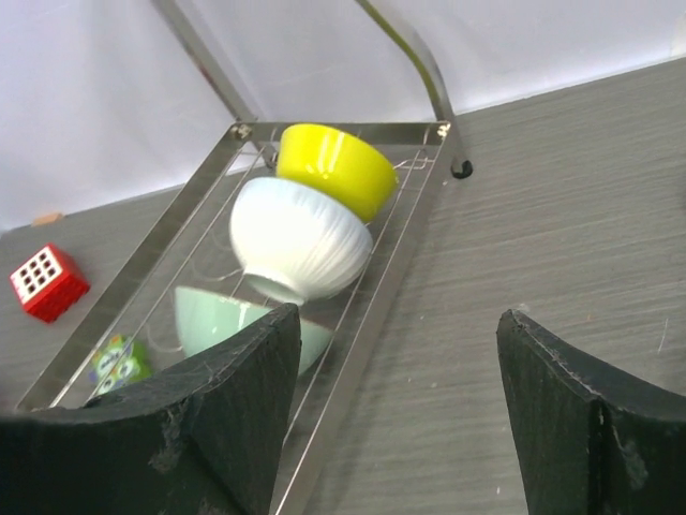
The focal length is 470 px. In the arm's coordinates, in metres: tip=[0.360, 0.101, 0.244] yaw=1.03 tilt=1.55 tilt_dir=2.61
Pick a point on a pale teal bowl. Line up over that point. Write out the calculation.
Pale teal bowl: at (214, 315)
Spot straight below the gripper: (503, 485)
Gap right in the picture ~ -0.154 m
Gap up in the picture ~ 0.081 m
Picture right, in the arm's axes = (cos(yaw), sin(yaw)) = (cos(1.03), sin(1.03)) = (0.515, 0.857)
Picture up, in the arm's axes = (-sin(yaw), cos(yaw)) = (-0.857, 0.515)
Move = gap right * picture right + gap up * picture up = -0.154 * (0.515, 0.857) + 0.081 * (-0.857, 0.515) = (-0.149, -0.090) m
Goal = tip + move = (0.360, 0.101) + (-0.149, -0.090) = (0.211, 0.011) m
Length of the move = sqrt((-0.149)**2 + (-0.090)**2) = 0.174 m
Lined up already (within 0.02 m)? 0.174 >= 0.02, so no
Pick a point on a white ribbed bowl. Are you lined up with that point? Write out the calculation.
White ribbed bowl: at (300, 238)
Spot straight below the gripper: (503, 485)
Gap right in the picture ~ -0.106 m
Gap up in the picture ~ 0.142 m
Picture right, in the arm's axes = (cos(yaw), sin(yaw)) = (cos(1.03), sin(1.03)) = (0.515, 0.857)
Picture up, in the arm's axes = (-sin(yaw), cos(yaw)) = (-0.857, 0.515)
Move = gap right * picture right + gap up * picture up = -0.106 * (0.515, 0.857) + 0.142 * (-0.857, 0.515) = (-0.176, -0.018) m
Goal = tip + move = (0.360, 0.101) + (-0.176, -0.018) = (0.184, 0.083) m
Length of the move = sqrt((-0.176)**2 + (-0.018)**2) = 0.177 m
Lined up (within 0.02 m)? 0.177 >= 0.02, so no
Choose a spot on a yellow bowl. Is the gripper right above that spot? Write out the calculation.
Yellow bowl: at (326, 160)
Spot straight below the gripper: (503, 485)
Gap right in the picture ~ -0.090 m
Gap up in the picture ~ 0.214 m
Picture right, in the arm's axes = (cos(yaw), sin(yaw)) = (cos(1.03), sin(1.03)) = (0.515, 0.857)
Picture up, in the arm's axes = (-sin(yaw), cos(yaw)) = (-0.857, 0.515)
Move = gap right * picture right + gap up * picture up = -0.090 * (0.515, 0.857) + 0.214 * (-0.857, 0.515) = (-0.230, 0.033) m
Goal = tip + move = (0.360, 0.101) + (-0.230, 0.033) = (0.130, 0.134) m
Length of the move = sqrt((-0.230)**2 + 0.033**2) = 0.232 m
Lined up (within 0.02 m)? 0.232 >= 0.02, so no
